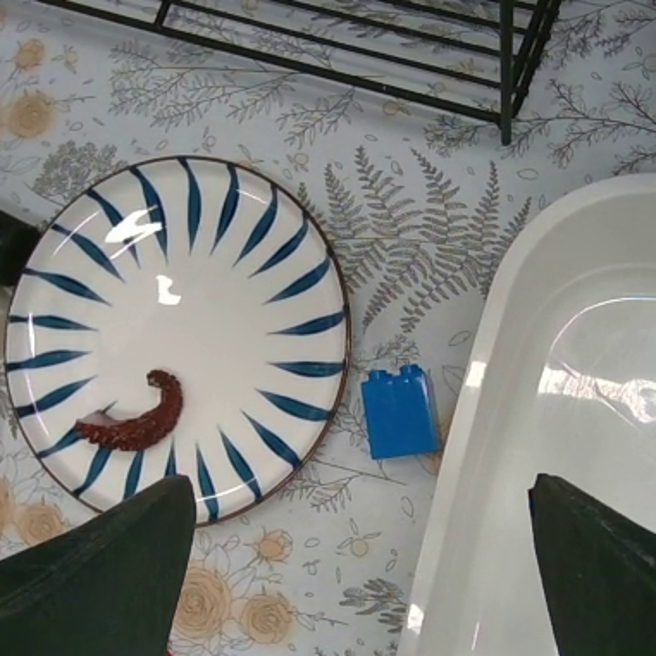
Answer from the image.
Measured against the blue block near 398,405, does the plate near 191,271 sit left or right in the frame? Answer: Left
Can you tell me whether moving the gripper 8 cm forward would leave its fingertips short of the blue block near 398,405? Reply YES or NO. Answer: YES
can you tell me if the blue block near 398,405 is down or up from the plate near 191,271 in the picture? Answer: Down
